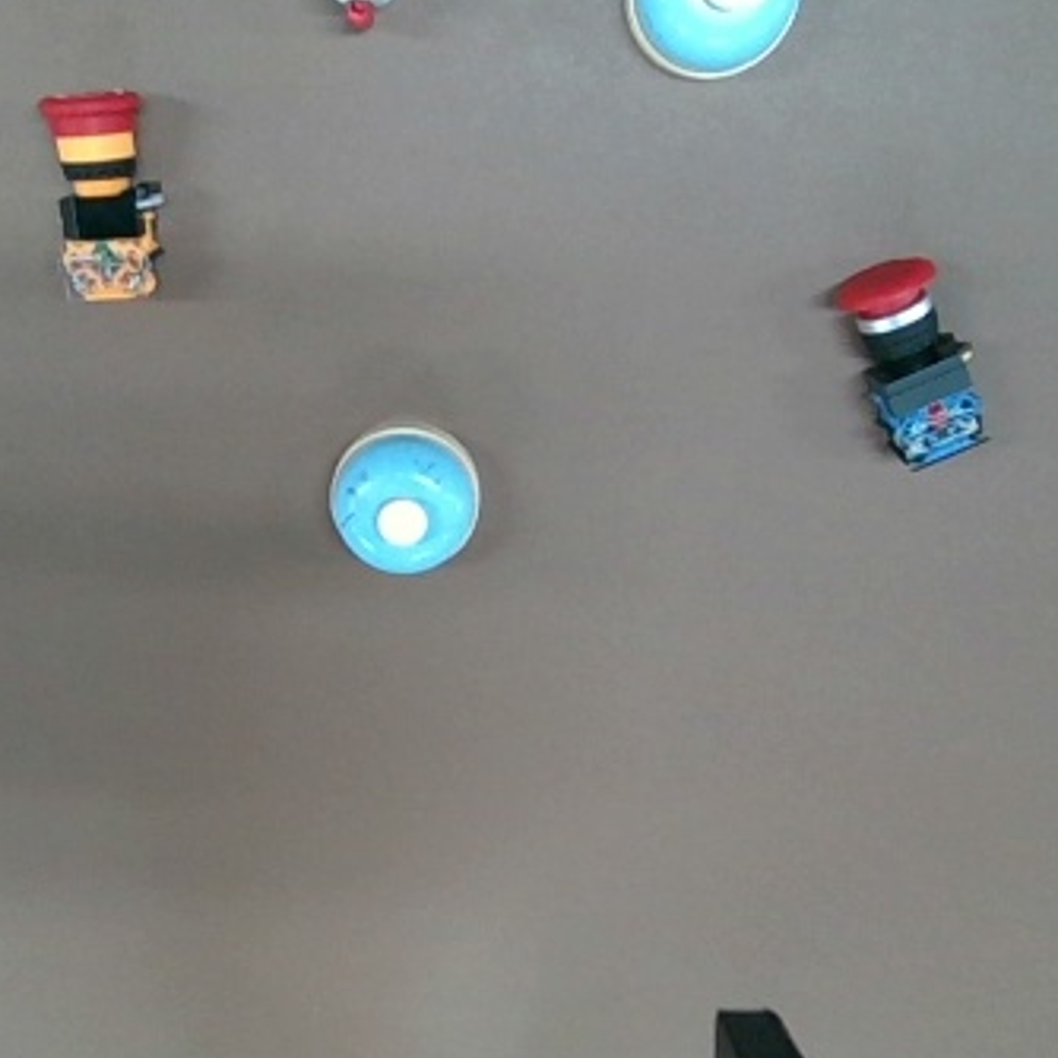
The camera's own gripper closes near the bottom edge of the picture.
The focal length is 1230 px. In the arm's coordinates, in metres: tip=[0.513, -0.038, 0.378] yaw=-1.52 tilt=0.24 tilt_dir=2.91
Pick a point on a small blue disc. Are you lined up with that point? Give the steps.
Small blue disc: at (403, 492)
Spot straight below the gripper: (458, 429)
Offset right in the picture: about -0.021 m
Offset up in the picture: about -0.018 m
Picture right, in the arm's axes = (cos(yaw), sin(yaw)) = (cos(-1.52), sin(-1.52)) = (0.051, -0.999)
Picture up, in the arm's axes = (-sin(yaw), cos(yaw)) = (0.999, 0.051)
Move = offset right * picture right + offset up * picture up = -0.021 * (0.051, -0.999) + (-0.018) * (0.999, 0.051) = (-0.019, 0.020) m
Target = tip + move = (0.513, -0.038) + (-0.019, 0.020) = (0.494, -0.018) m
Distance to move = sqrt((-0.019)^2 + 0.020^2) = 0.028 m
Lined up (within 0.02 m)? 0.028 >= 0.02, so no
